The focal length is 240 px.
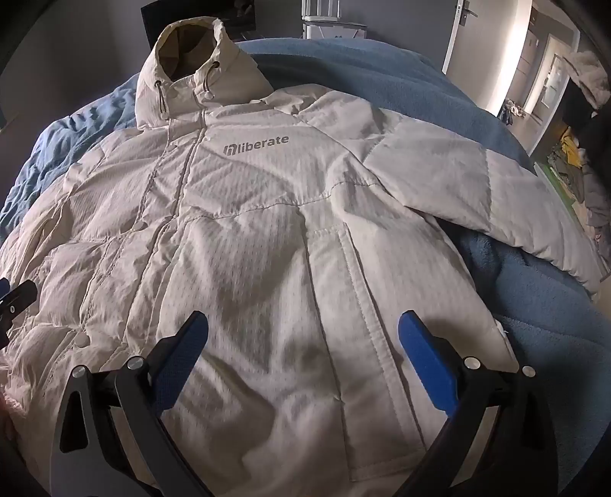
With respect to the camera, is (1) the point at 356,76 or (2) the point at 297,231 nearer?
(2) the point at 297,231

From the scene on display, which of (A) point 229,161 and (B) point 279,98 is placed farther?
(B) point 279,98

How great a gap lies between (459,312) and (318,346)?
0.081 metres

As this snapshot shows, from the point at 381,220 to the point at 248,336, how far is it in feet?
0.360

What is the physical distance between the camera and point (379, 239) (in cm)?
14.1

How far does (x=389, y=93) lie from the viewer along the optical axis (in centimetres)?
29.4

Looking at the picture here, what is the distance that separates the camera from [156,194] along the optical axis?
0.686 ft

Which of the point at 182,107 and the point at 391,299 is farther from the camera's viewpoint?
the point at 182,107

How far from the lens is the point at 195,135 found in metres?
0.262

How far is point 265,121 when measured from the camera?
0.823ft

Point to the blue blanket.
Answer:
(535, 344)

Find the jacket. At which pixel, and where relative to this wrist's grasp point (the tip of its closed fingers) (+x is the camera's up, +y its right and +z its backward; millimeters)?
(267,229), offset (50, -27, -27)

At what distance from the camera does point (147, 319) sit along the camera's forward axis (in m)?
0.118

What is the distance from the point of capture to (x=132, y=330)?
0.371 ft

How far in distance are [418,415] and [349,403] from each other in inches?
1.46

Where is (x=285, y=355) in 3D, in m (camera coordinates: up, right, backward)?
(-0.056, -0.011, -0.116)

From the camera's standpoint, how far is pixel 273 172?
0.192m

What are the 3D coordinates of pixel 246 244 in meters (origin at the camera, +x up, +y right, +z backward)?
(0.004, -0.038, -0.151)

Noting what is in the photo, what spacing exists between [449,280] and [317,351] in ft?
0.280
